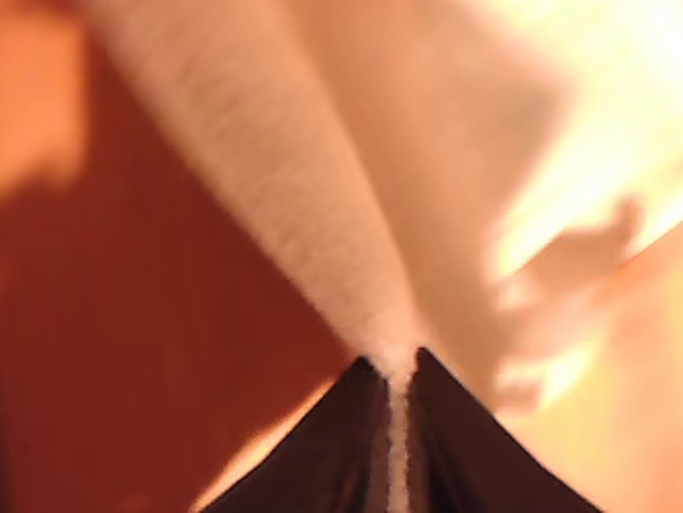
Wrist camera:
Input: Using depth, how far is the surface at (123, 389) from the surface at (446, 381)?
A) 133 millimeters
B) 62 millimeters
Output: A)
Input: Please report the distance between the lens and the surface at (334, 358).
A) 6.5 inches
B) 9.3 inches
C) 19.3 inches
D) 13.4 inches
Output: B)
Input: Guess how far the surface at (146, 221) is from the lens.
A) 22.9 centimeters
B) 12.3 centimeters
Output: A)
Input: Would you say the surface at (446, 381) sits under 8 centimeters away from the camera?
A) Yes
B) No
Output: B)
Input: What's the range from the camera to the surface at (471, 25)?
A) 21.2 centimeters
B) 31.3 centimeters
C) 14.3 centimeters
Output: A)
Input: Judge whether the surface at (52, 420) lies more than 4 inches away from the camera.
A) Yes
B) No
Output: A)
